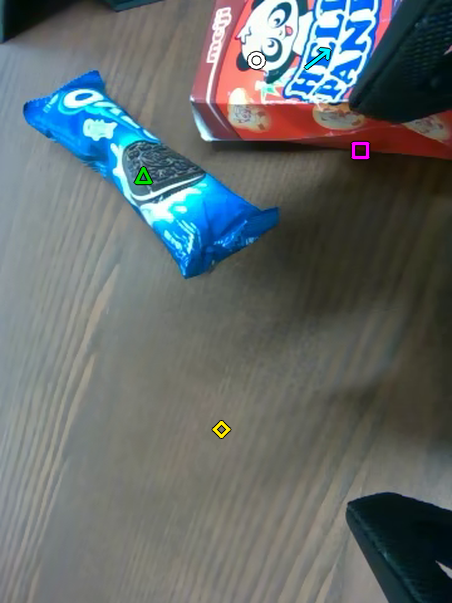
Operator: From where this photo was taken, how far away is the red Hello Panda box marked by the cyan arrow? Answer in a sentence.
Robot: From where the picture was taken, the red Hello Panda box marked by the cyan arrow is about 6.1 in away.
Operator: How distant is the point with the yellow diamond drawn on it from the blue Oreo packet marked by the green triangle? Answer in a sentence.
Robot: The real-world distance between the blue Oreo packet marked by the green triangle and the point with the yellow diamond drawn on it is approximately 5.3 in.
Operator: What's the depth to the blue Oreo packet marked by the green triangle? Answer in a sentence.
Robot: Relative to the camera, the blue Oreo packet marked by the green triangle sits at a depth of 7.9 in.
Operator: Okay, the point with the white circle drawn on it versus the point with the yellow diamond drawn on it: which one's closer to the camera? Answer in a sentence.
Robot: Comparing the point with the white circle drawn on it with the point with the yellow diamond drawn on it, the nearer to the camera is the point with the white circle drawn on it.
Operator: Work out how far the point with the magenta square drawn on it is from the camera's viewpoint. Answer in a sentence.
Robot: Seen from the camera, the point with the magenta square drawn on it lies at a depth of 7.5 in.
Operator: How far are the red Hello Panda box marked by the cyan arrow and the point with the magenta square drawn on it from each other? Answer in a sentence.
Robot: Taking depth into account, the red Hello Panda box marked by the cyan arrow and the point with the magenta square drawn on it are 1.9 in apart.
